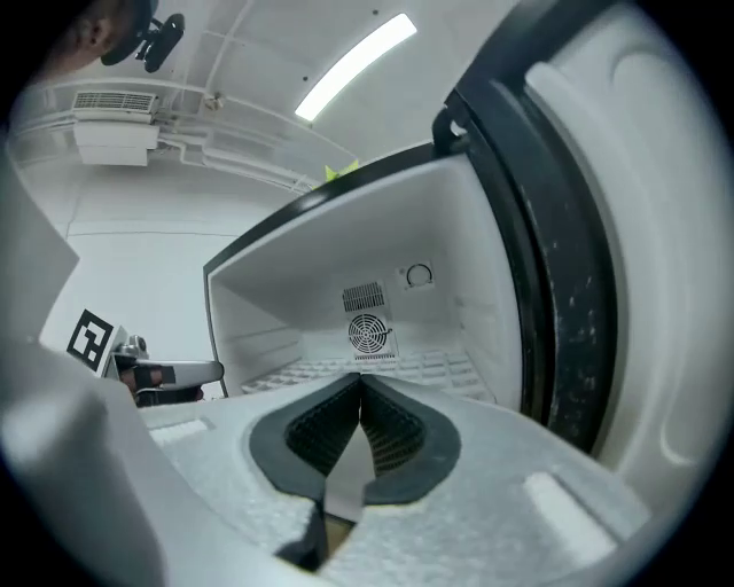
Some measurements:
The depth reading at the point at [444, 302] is 295 millimeters.
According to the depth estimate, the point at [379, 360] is 340 millimeters from the camera.
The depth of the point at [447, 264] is 272 millimeters.
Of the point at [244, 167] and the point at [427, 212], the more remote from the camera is the point at [244, 167].
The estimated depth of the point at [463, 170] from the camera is 101 millimeters.
